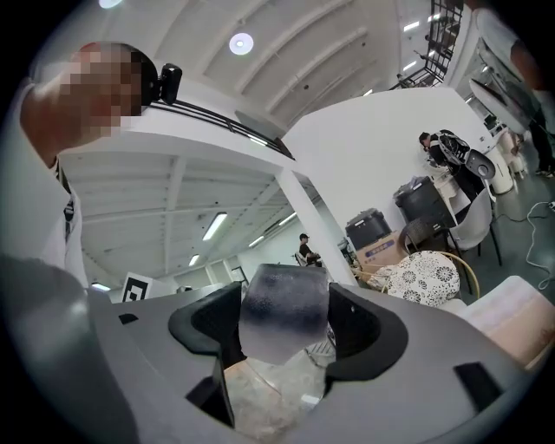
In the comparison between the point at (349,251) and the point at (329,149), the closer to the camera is the point at (329,149).
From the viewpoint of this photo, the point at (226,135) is 134 centimeters away.
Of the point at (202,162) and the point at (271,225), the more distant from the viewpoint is the point at (271,225).
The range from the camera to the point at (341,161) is 230 centimeters.
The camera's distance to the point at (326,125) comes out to 234 centimeters.
